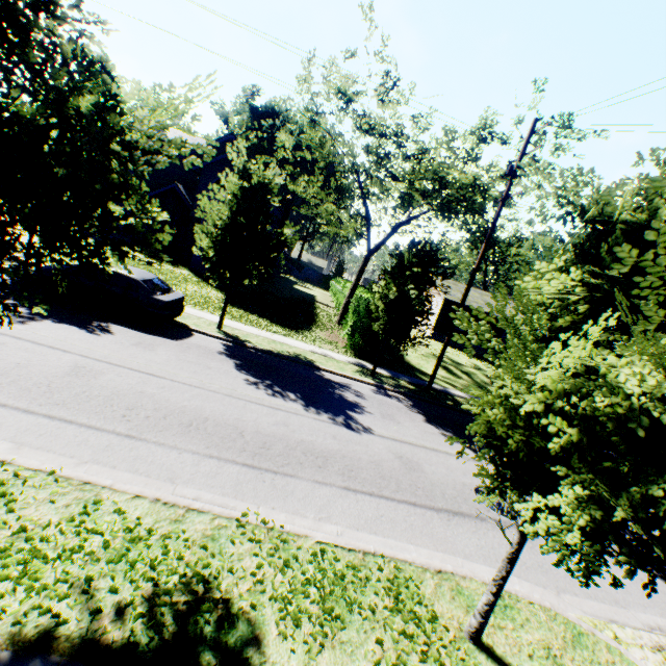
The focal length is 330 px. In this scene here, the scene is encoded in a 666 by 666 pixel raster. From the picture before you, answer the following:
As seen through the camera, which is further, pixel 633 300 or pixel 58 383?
pixel 58 383

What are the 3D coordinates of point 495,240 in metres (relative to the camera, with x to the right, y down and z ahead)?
(28.41, -16.07, 58.09)

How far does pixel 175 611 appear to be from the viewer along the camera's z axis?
136 inches

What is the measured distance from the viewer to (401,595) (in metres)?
4.52

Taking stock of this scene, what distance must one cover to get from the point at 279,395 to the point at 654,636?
868cm

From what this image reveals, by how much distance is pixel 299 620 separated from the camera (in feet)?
12.2

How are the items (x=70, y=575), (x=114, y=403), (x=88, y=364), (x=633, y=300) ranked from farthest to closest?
(x=88, y=364) > (x=114, y=403) > (x=70, y=575) > (x=633, y=300)

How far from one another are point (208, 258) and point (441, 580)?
12676 millimetres

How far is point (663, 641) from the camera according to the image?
5352mm

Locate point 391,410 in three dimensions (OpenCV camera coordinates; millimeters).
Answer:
(2087, 2752, 11820)

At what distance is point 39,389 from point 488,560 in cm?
896

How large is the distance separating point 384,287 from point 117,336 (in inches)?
376

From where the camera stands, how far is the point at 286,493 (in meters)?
5.90

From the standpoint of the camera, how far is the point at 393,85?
12.2m

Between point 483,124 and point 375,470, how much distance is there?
55.2 ft

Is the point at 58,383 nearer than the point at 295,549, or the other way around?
the point at 295,549

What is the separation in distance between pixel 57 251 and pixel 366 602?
5.57 meters

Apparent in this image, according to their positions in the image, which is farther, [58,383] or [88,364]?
[88,364]

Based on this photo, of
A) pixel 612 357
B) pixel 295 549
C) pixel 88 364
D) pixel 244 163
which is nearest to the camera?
pixel 612 357

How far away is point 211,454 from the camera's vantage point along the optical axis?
6.28 meters

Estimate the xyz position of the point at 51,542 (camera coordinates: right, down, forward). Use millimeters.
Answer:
(-3144, 2342, 3719)

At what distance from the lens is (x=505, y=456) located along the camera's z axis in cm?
400

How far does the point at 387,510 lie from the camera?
6.37 meters
